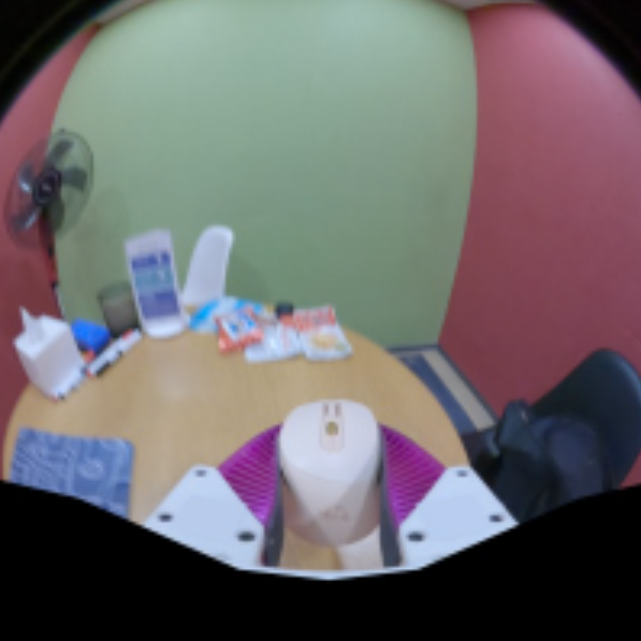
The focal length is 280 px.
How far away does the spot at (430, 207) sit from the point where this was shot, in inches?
~52.0 in

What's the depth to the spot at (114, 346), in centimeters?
~45.1 cm

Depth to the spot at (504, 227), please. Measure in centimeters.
~111.5 cm

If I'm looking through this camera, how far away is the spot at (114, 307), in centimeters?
~46.2 cm

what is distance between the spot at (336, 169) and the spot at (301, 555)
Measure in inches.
~51.9 in

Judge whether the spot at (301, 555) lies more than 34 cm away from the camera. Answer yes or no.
no

